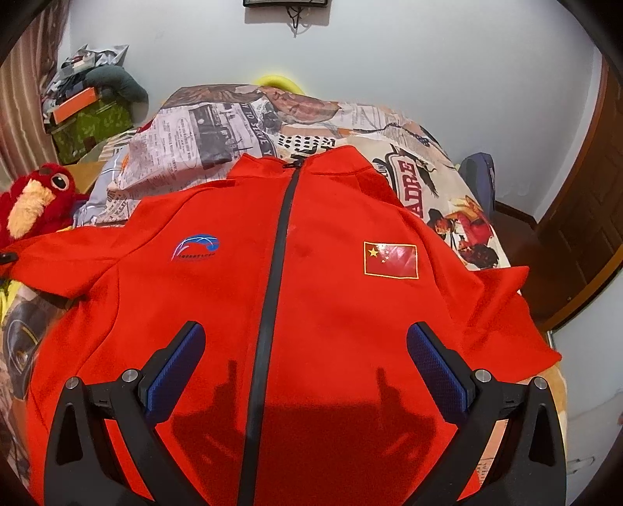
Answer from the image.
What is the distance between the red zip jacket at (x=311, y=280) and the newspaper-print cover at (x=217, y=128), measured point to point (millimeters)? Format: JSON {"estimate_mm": 360}
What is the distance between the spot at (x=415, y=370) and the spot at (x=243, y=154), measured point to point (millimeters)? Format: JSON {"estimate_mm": 395}
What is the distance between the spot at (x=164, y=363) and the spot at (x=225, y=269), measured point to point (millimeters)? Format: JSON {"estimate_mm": 150}
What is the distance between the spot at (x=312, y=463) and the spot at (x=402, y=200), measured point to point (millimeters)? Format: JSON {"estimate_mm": 354}
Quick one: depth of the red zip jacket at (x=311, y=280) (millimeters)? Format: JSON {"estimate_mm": 209}
